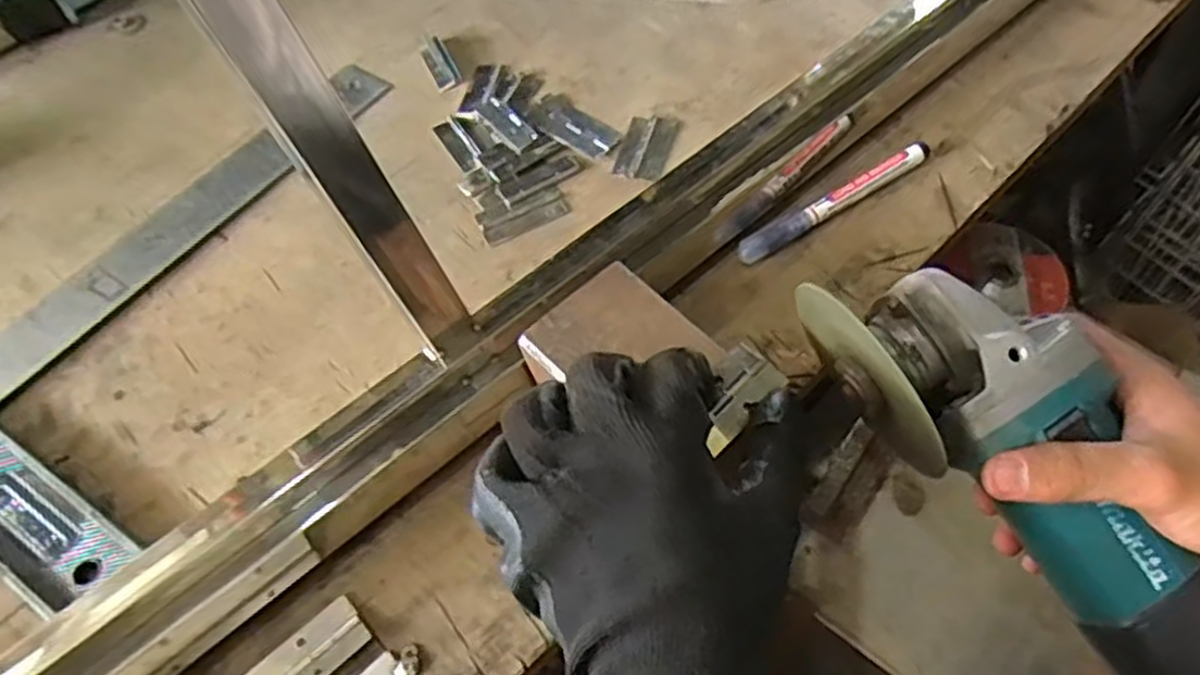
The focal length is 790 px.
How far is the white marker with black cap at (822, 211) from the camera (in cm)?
46.8
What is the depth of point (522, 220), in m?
0.48
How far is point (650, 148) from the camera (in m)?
0.50
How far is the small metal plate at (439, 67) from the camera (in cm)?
54.9
